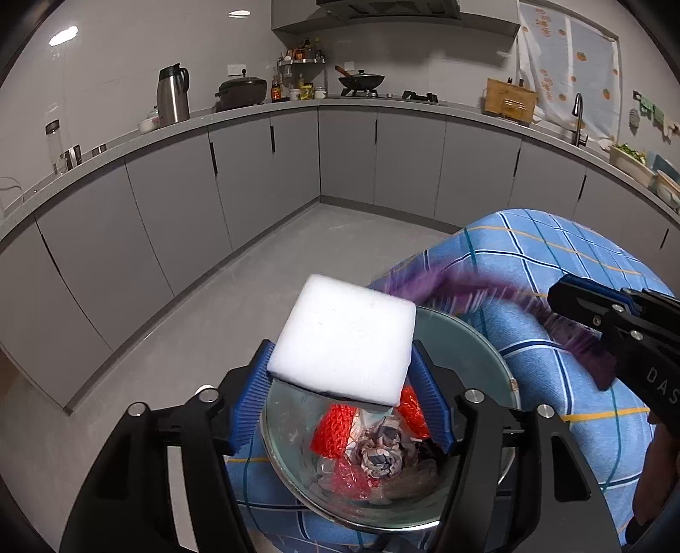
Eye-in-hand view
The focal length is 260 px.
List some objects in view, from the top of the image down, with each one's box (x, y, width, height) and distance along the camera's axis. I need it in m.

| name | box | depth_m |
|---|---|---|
| stainless steel thermos | [156, 63, 33, 64] | 0.634 |
| dark cooking pot | [335, 66, 49, 25] | 1.347 |
| dark cooking pot | [215, 69, 52, 42] | 1.127 |
| glass bottle | [271, 72, 10, 29] | 1.631 |
| wooden cutting board | [484, 79, 53, 44] | 1.157 |
| glass bowl | [261, 307, 259, 226] | 0.230 |
| red mesh net | [310, 404, 47, 55] | 0.235 |
| crumpled paper | [357, 417, 46, 62] | 0.235 |

